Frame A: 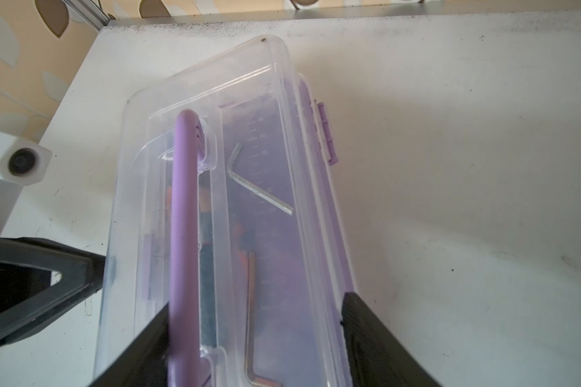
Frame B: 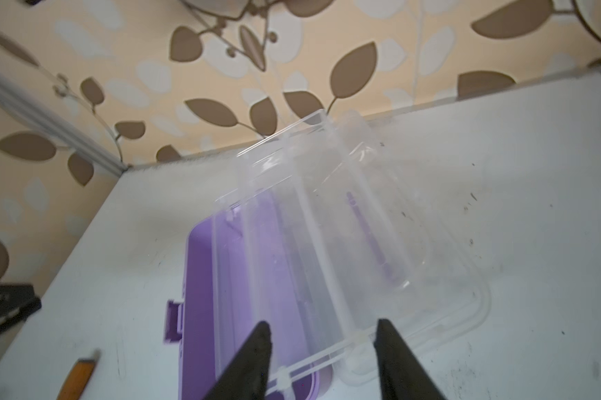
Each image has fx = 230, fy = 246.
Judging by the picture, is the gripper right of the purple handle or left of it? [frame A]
right
